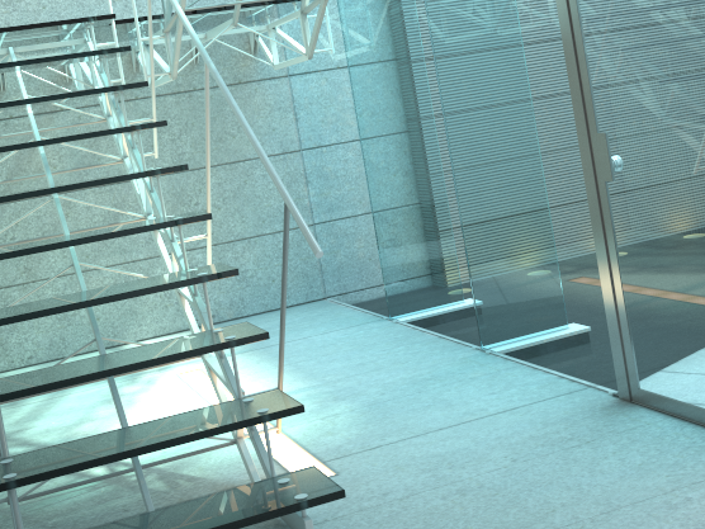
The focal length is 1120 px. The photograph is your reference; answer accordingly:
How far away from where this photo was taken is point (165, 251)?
153 inches

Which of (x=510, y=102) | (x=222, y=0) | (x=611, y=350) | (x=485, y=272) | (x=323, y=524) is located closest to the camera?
(x=323, y=524)

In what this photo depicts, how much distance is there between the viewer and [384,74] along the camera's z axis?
4.66m

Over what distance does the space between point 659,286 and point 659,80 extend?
1.90 ft

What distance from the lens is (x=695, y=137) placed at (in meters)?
2.82

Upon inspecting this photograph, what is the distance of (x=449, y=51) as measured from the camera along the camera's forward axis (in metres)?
4.04

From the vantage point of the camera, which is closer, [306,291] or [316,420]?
[316,420]

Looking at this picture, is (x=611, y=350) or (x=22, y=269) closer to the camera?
(x=611, y=350)

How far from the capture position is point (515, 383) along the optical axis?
380 centimetres

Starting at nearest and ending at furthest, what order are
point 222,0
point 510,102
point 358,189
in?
point 510,102, point 358,189, point 222,0

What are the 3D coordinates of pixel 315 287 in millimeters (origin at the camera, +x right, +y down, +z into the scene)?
(-200, 118, 6066)

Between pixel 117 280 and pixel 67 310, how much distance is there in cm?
257

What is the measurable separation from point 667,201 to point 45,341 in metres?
3.56

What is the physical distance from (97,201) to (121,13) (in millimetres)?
957

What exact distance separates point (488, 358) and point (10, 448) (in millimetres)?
1745

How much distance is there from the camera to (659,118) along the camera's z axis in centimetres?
294

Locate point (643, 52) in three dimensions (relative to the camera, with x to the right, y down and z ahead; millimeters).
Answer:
(775, -562, 2942)

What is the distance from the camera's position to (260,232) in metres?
5.94

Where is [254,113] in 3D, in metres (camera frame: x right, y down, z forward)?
(-0.52, -0.79, 5.88)

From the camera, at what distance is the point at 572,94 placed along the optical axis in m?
3.30

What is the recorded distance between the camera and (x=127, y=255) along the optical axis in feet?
18.8

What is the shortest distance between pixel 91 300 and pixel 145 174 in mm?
627

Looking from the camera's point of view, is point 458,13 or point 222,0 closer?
point 458,13
